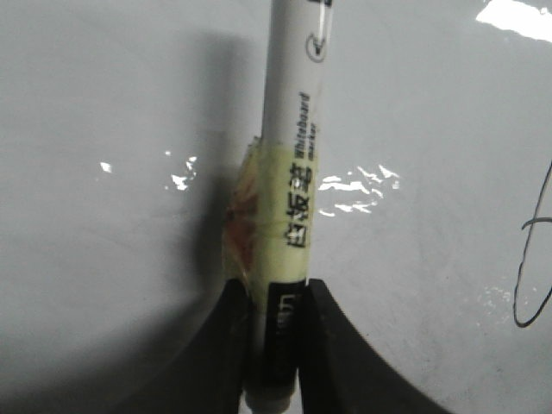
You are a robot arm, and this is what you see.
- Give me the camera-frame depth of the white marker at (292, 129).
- 0.094 m
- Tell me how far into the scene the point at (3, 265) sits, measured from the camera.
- 0.107 m
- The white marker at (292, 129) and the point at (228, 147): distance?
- 0.038 m
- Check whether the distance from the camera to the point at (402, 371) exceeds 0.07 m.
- yes
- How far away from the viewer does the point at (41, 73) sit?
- 0.106 m
